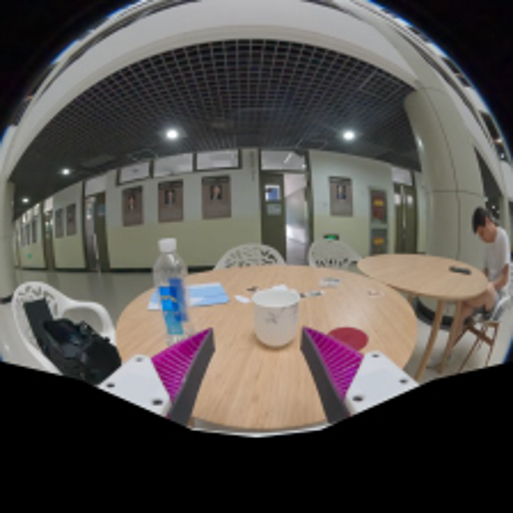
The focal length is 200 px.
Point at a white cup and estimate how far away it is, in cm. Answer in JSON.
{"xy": [275, 317], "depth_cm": 34.9}
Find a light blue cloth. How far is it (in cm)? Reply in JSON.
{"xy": [209, 294], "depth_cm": 69.1}
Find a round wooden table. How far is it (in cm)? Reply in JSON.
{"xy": [241, 381], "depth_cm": 28.0}
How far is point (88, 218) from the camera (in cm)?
390.2
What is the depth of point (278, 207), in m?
4.66
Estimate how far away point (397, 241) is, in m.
5.15
